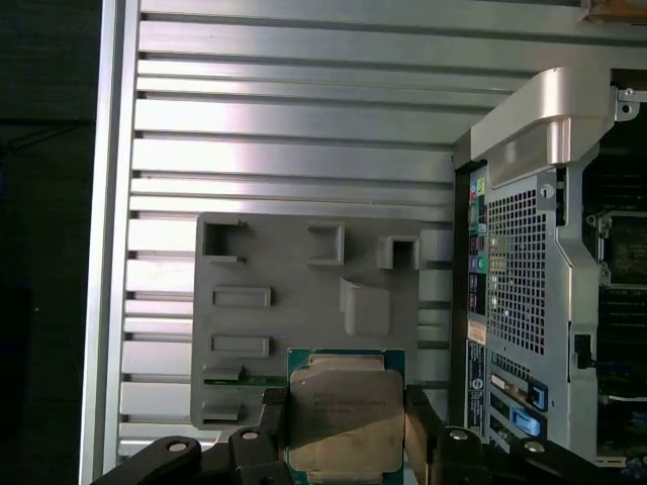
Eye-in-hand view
Now determine: the cpu @ x=343, y=418 or the spot at x=578, y=383, which is farther from the camera?
I'd go with the spot at x=578, y=383.
Depth of the spot at x=205, y=175 from the viewer? No need to be exact.
Maybe 40 cm.
distance camera the spot at x=309, y=337
No need to be exact.
Approximately 39 cm.
How much distance separates the camera from the spot at x=315, y=110? No need to be exact.
Somewhere near 40 cm.
how far between the cpu @ x=343, y=418 and the spot at x=320, y=70
No need to be exact.
My estimate is 35 cm.
Please report the distance between the lens and the spot at x=270, y=431. No need to be exact.
The camera is 12 cm from the spot at x=270, y=431.
Which would the camera see as farther away: the spot at x=490, y=467 or the spot at x=320, y=70?
It's the spot at x=320, y=70.
